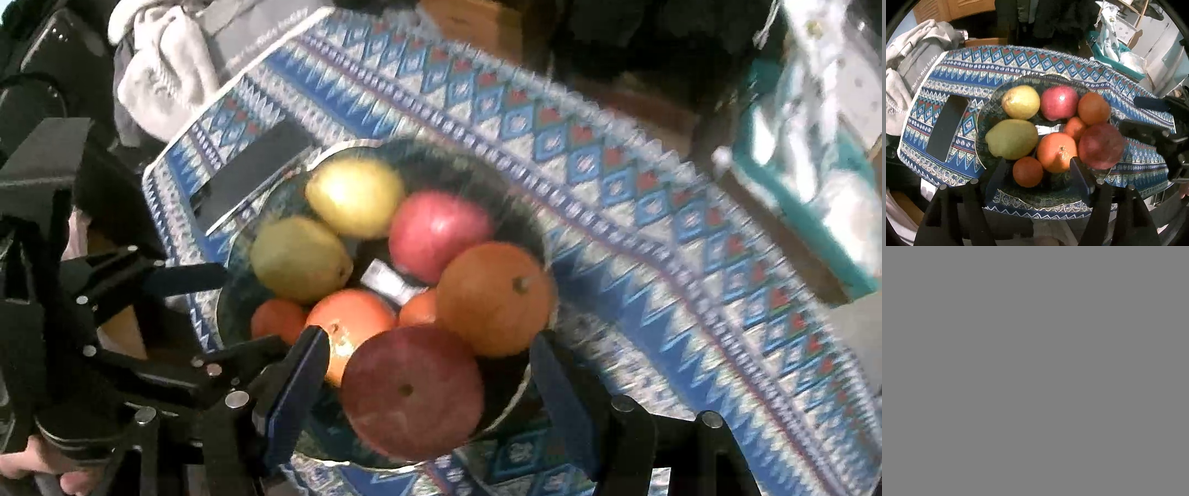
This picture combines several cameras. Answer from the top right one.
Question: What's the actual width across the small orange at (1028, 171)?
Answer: About 0.045 meters

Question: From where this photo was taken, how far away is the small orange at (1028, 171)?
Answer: About 0.153 meters

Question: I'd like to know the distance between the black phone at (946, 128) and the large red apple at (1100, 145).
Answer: About 0.289 meters

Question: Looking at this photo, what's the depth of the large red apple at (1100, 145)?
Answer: About 0.134 meters

